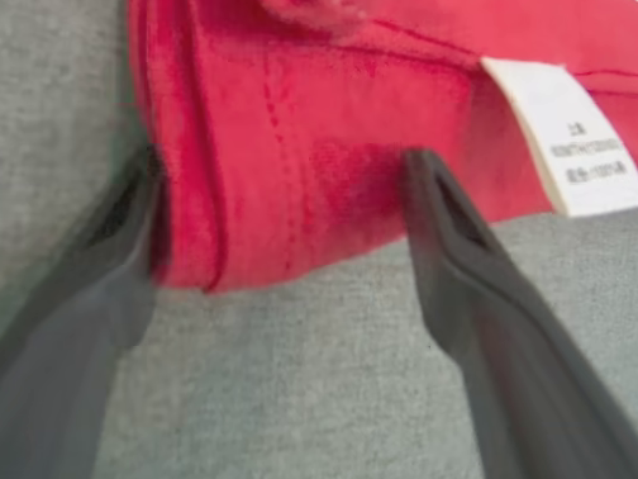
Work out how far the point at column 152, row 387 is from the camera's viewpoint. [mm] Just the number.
95
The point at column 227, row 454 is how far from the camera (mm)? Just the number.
109
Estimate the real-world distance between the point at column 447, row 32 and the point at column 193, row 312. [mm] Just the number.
65
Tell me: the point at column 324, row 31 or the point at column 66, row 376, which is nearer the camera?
point at column 66, row 376
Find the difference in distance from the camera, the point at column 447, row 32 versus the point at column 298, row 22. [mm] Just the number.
21
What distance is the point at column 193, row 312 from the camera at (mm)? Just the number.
97
